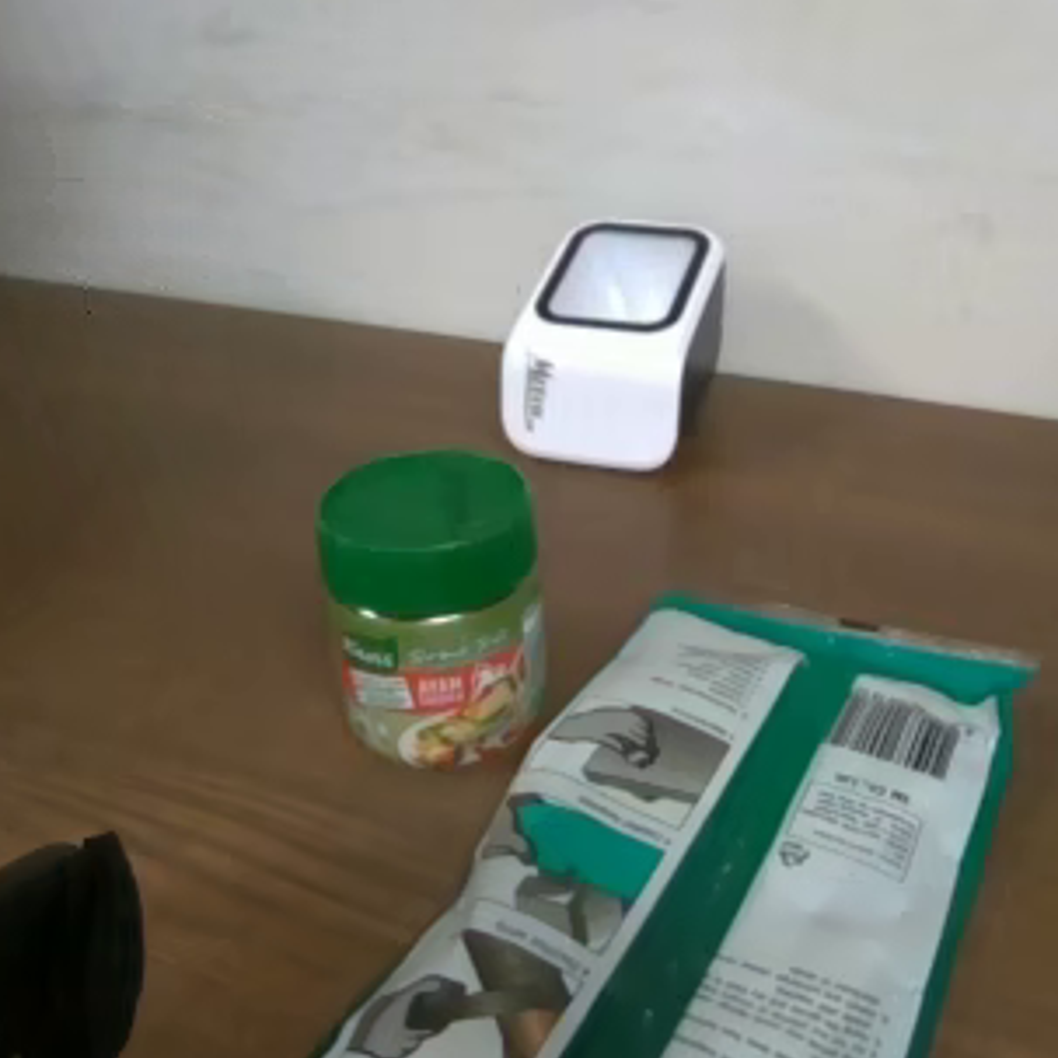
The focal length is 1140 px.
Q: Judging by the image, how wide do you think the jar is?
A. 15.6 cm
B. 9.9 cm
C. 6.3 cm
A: C.
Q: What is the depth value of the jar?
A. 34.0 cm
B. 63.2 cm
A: A.
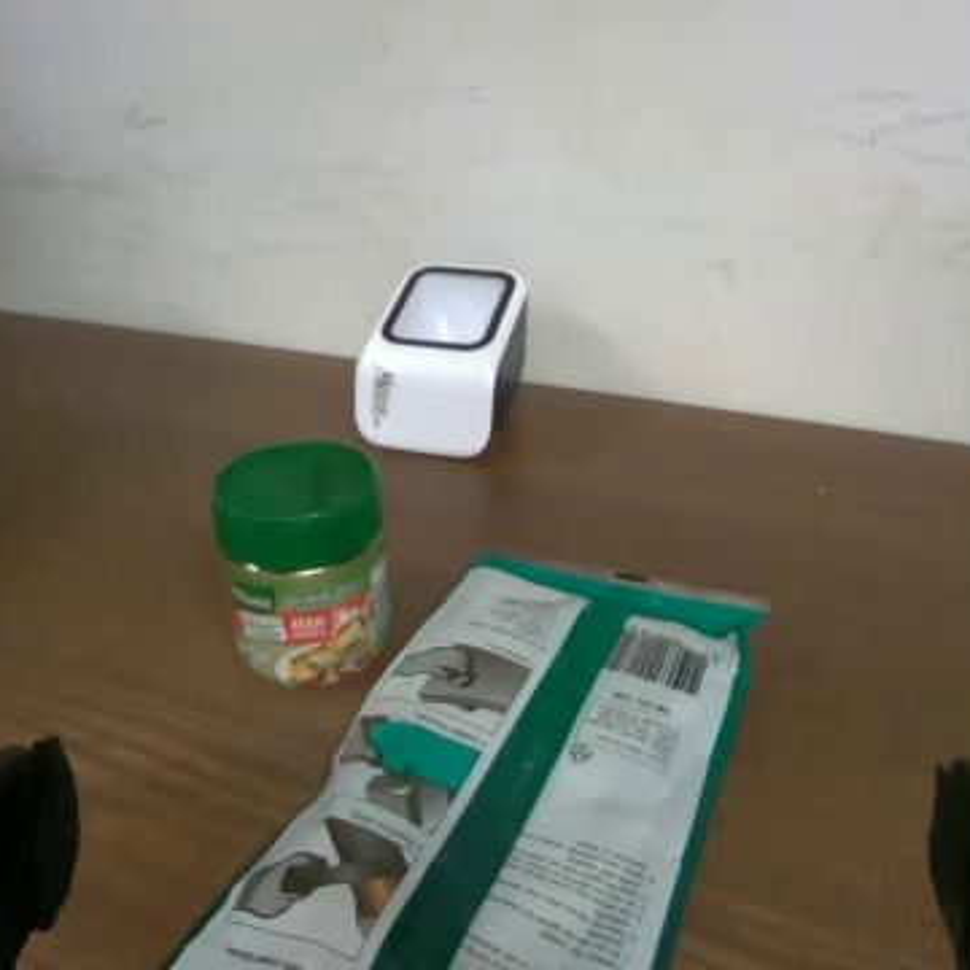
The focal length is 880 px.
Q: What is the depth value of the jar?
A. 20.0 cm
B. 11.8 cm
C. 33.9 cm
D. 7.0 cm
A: C.
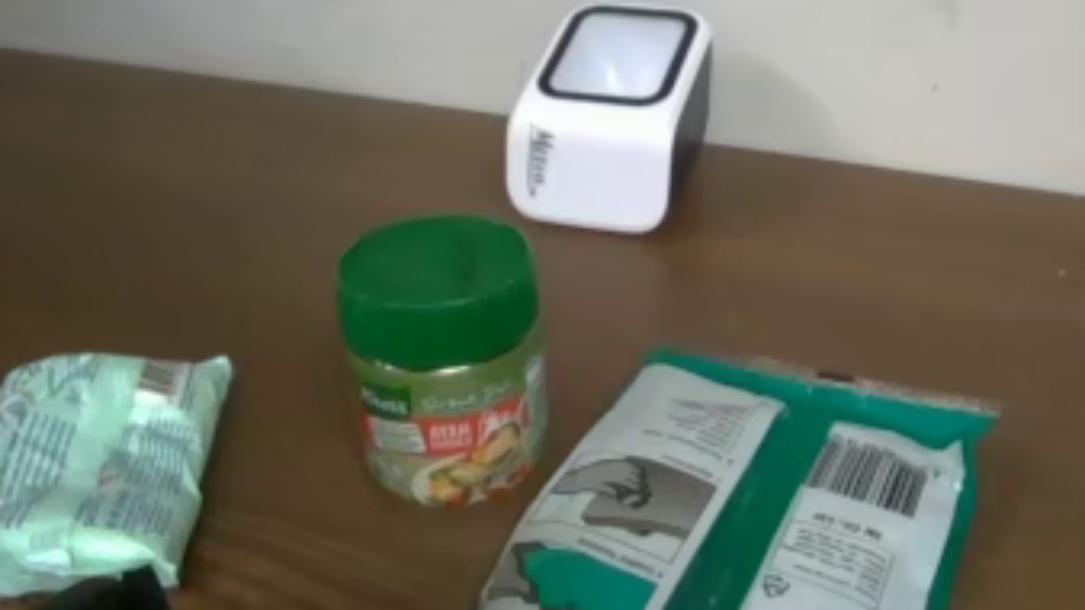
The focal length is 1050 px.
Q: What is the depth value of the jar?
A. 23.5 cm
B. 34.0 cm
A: B.
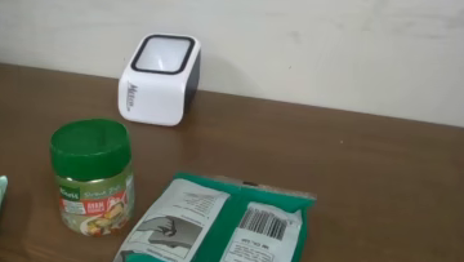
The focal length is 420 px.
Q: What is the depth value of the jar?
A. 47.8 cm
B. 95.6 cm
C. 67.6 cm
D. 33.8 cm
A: D.
